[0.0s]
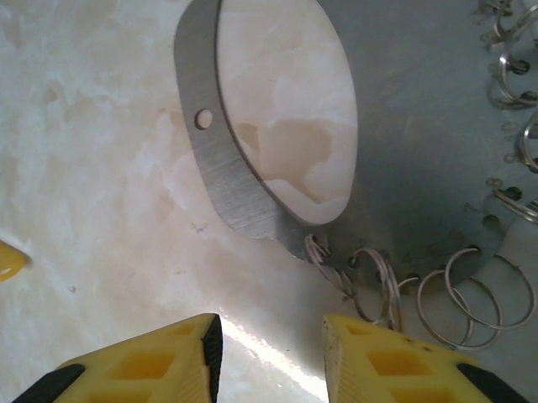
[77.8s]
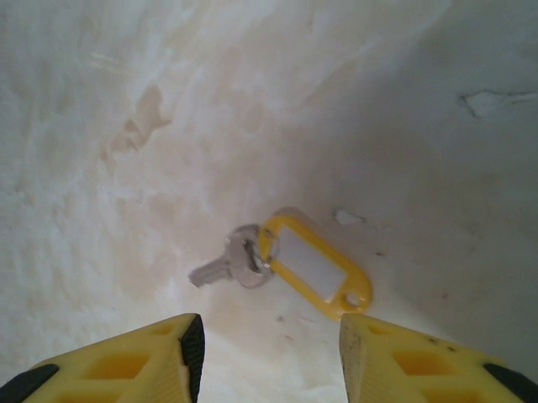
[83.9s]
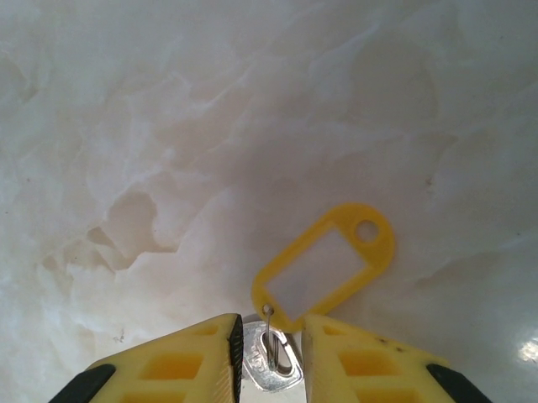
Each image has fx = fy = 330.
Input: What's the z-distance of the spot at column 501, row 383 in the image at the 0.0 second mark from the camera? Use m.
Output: 0.058
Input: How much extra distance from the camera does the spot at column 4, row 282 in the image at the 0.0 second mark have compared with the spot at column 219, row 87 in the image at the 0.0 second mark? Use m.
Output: 0.050
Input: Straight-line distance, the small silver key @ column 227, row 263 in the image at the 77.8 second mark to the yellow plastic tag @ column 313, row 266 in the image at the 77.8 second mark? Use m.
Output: 0.046
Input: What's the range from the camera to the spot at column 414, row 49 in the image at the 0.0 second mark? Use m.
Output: 0.108
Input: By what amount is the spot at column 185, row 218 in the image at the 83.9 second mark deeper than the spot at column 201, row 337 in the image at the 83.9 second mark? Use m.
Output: 0.041
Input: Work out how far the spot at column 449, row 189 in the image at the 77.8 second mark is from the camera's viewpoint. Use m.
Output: 0.093
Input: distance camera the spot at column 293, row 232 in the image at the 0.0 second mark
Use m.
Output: 0.120
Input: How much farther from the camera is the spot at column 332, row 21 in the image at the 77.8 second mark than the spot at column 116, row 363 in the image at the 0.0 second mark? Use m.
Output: 0.045
